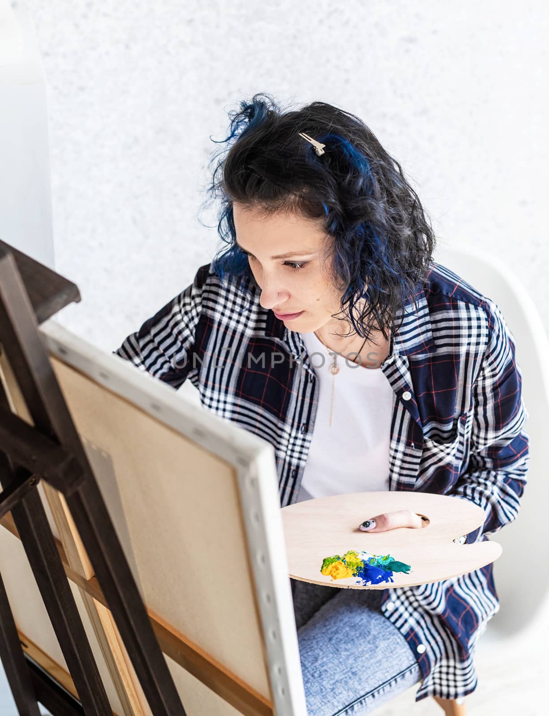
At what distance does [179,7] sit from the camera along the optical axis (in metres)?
2.38

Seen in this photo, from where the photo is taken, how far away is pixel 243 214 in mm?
1160

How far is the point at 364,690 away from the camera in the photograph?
125 centimetres

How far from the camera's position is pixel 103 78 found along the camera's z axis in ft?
7.92

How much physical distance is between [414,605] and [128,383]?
2.90 feet

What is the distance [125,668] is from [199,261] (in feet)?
5.60

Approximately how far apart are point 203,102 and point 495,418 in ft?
5.22

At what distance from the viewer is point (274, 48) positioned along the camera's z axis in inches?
97.0

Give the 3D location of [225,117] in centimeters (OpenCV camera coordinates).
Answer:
(-16, -76, 251)

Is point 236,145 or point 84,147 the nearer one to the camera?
point 236,145

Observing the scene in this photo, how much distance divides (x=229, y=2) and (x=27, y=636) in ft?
6.27

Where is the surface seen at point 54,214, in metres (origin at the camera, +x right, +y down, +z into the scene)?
(-0.69, -0.45, 2.50)

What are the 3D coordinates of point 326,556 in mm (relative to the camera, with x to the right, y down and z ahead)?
(75, 290, 1157)

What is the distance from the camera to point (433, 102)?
2559 mm

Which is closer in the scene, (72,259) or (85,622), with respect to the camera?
(85,622)

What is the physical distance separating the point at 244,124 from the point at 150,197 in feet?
4.40

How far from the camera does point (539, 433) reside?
1.46 metres

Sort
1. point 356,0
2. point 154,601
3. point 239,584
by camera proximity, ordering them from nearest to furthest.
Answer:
point 239,584
point 154,601
point 356,0

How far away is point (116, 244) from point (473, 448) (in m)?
1.54

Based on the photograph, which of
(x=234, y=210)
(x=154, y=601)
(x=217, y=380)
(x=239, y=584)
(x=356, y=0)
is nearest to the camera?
(x=239, y=584)

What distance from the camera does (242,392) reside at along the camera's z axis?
4.71 feet

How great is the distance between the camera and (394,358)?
4.23ft

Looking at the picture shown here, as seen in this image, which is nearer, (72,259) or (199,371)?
(199,371)
